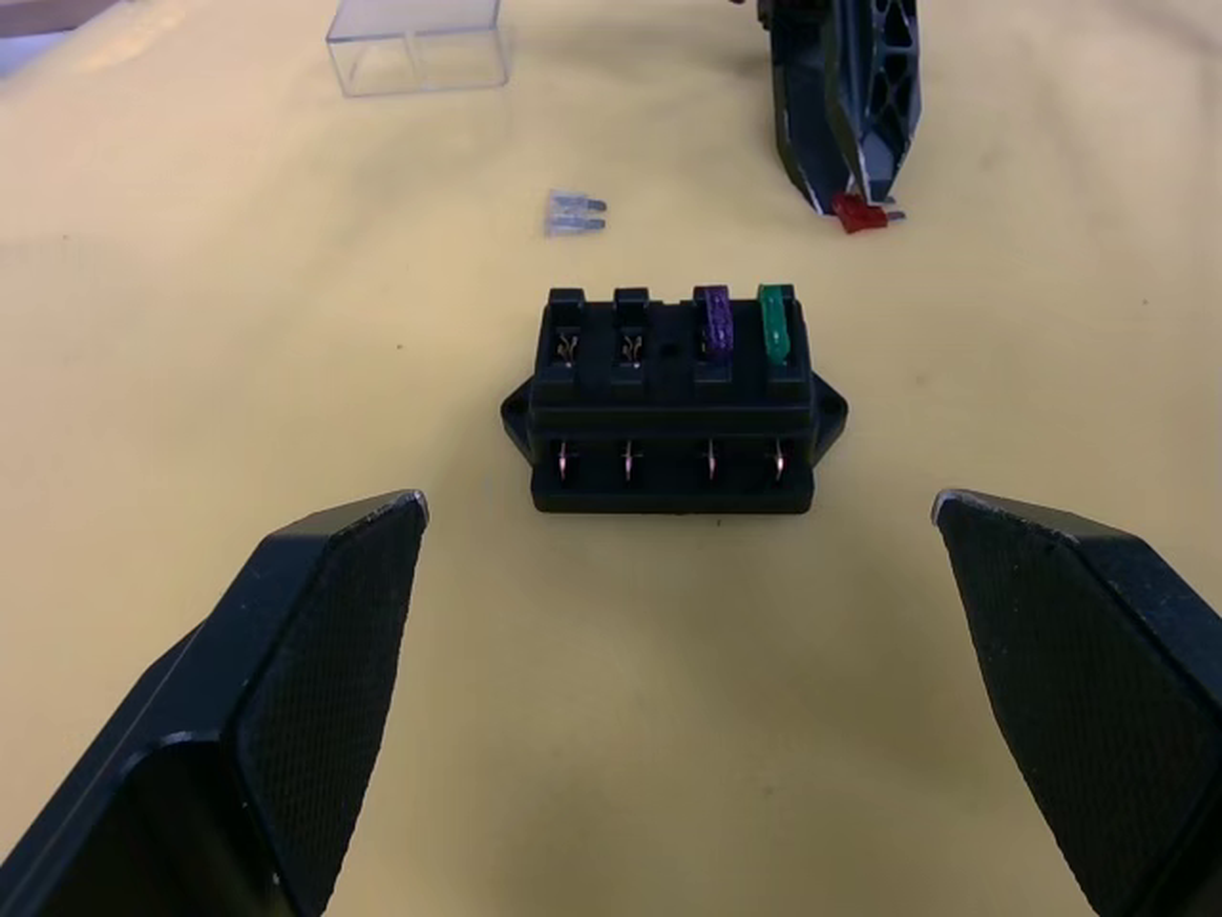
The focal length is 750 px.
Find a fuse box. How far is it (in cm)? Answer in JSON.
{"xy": [674, 402], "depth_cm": 14.9}
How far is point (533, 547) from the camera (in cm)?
15.9
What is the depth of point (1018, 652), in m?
0.083
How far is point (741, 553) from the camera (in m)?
0.155
